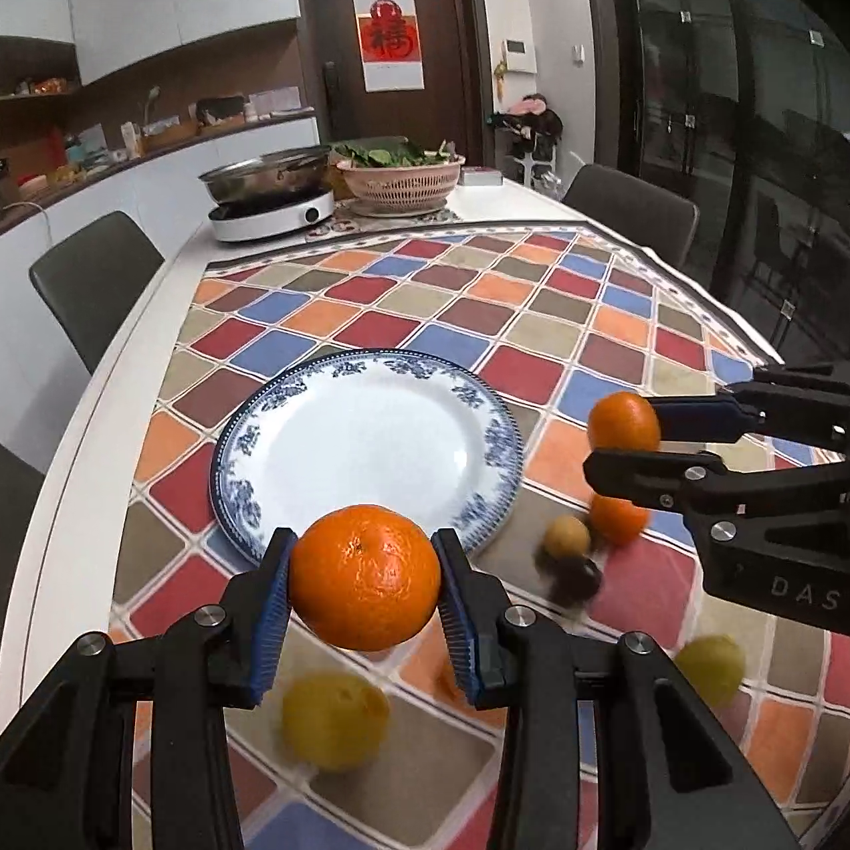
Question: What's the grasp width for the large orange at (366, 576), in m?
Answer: 0.036 meters.

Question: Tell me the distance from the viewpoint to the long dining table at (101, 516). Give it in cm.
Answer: 27.3 centimeters.

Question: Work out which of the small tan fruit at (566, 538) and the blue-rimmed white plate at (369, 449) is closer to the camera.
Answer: The small tan fruit.

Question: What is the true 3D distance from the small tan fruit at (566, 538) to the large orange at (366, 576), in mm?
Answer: 164 millimeters.

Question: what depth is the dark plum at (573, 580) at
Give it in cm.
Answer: 18.6 centimeters.

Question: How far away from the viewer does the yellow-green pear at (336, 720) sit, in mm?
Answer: 135 millimeters.

